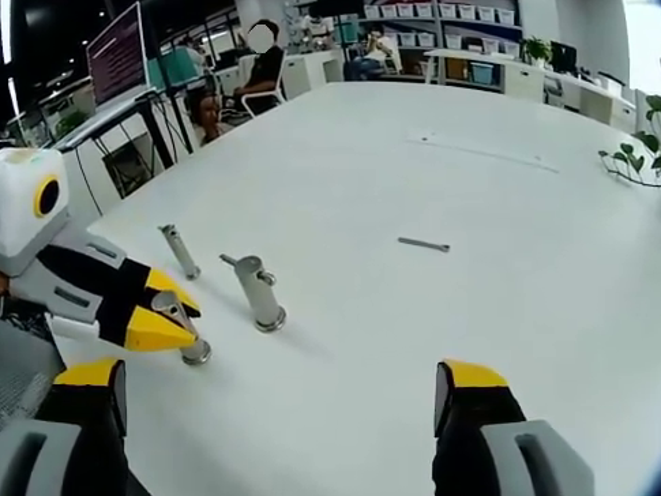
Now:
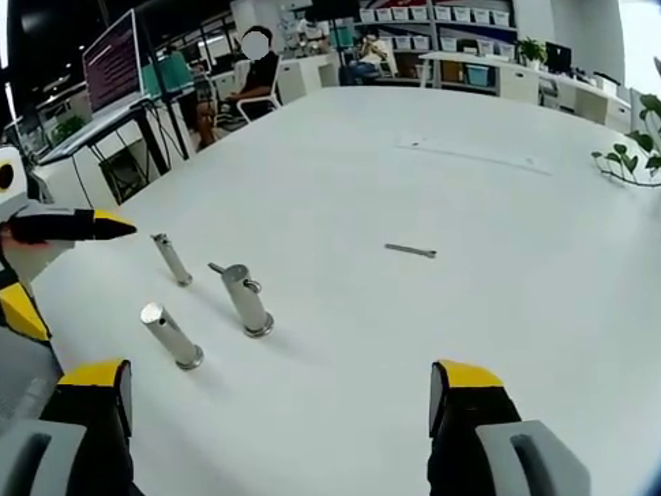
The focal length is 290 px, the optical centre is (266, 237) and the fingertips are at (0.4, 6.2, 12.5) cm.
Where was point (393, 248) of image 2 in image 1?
[405, 242]
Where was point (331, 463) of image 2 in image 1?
[342, 461]
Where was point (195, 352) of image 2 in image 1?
[203, 347]
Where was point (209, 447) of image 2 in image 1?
[216, 445]
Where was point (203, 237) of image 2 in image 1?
[211, 229]
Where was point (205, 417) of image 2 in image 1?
[212, 414]
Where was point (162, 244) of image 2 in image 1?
[170, 236]
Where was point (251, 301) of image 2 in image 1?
[264, 295]
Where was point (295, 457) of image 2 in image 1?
[305, 454]
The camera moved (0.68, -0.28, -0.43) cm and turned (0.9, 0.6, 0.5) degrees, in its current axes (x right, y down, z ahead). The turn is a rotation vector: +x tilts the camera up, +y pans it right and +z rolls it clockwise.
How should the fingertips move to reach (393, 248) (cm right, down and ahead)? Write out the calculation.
Match in image 1: (405, 242)
Lens distortion: small
Corrected for the turn = (405, 242) rotated by (-0.9, -0.6, -0.5) degrees = (401, 245)
Shift in x = 401 - 393 = 8 px, too small to triangulate
Depth by eye ≈ 26.7 cm
Right of the camera ≈ 12.6 cm
Down from the camera ≈ 1.1 cm
Offset = (right, down, depth) - fingertips = (12.6, 1.1, 26.7) - (0.4, 6.2, 12.5) = (12.2, -5.1, 14.2) cm
If I closed now, would that point be between the fingertips? no
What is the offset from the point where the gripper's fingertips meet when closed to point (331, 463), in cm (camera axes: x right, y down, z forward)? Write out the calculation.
Match in image 1: (342, 461)
Lens distortion: too large to triangulate
Depth by eye ≈ 13.3 cm
Right of the camera ≈ 4.0 cm
Down from the camera ≈ 13.8 cm
Offset = (right, down, depth) - fingertips = (4.0, 13.8, 13.3) - (0.4, 6.2, 12.5) = (3.6, 7.6, 0.8) cm
If I closed now, would that point be between the fingertips? no
